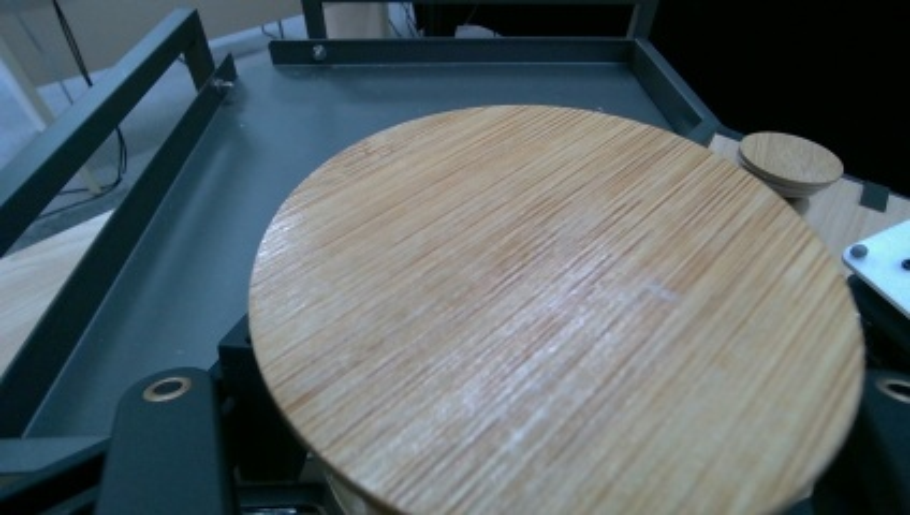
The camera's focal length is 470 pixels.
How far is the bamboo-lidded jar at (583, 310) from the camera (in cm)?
6.2
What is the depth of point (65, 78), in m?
1.214
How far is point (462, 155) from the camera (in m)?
0.085
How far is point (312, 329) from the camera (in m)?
0.060
